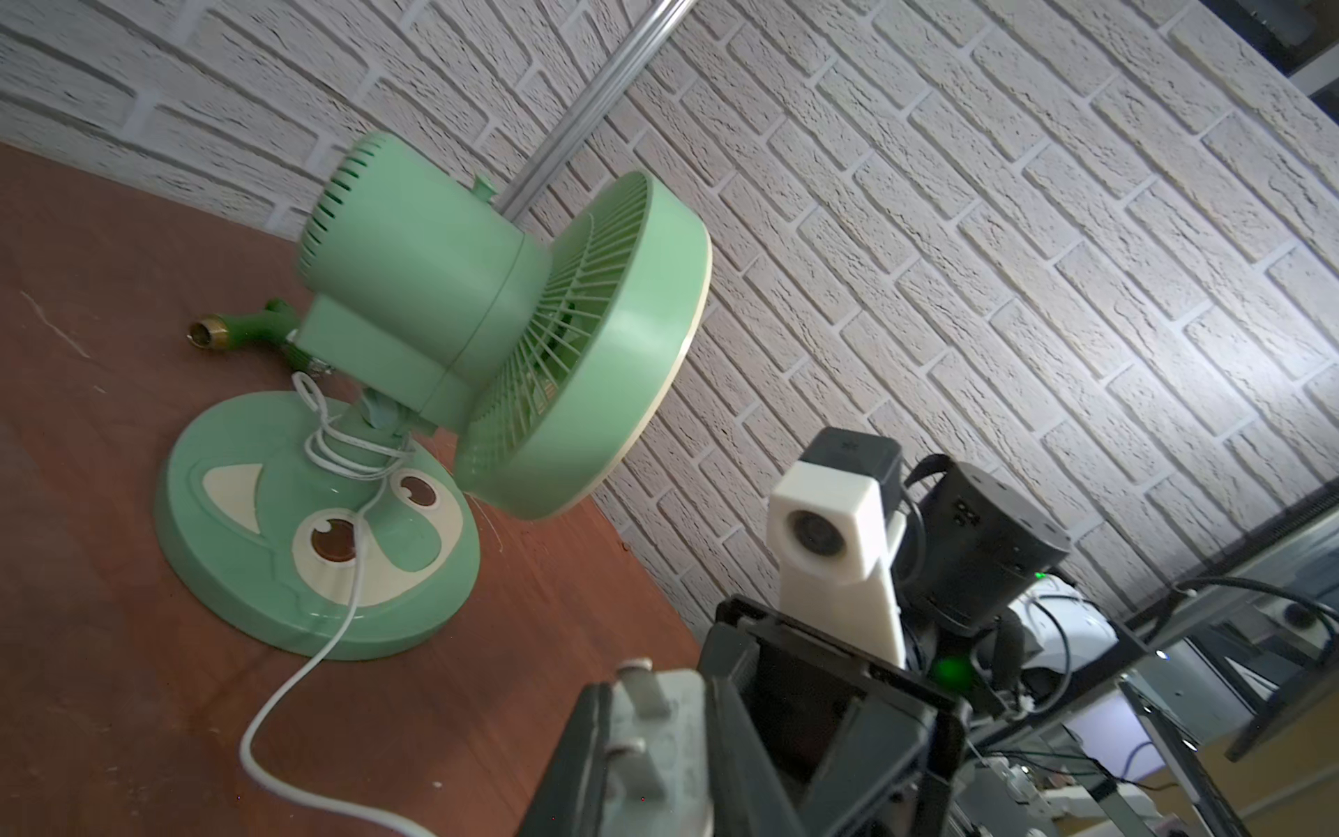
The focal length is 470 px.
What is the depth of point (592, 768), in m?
0.07
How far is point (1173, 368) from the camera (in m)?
0.55
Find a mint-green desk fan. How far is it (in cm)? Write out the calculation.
Location: (504, 341)
Edge pixels: (285, 648), (527, 235)
Size in pixels = sqrt((527 - 285)^2 + (648 - 235)^2) = 479 px
Physical size ≈ 25.6 cm
Distance from the camera = focal length * physical size / size in pixels = 470 * 25.6 / 479 = 25.1 cm
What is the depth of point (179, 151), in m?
0.43
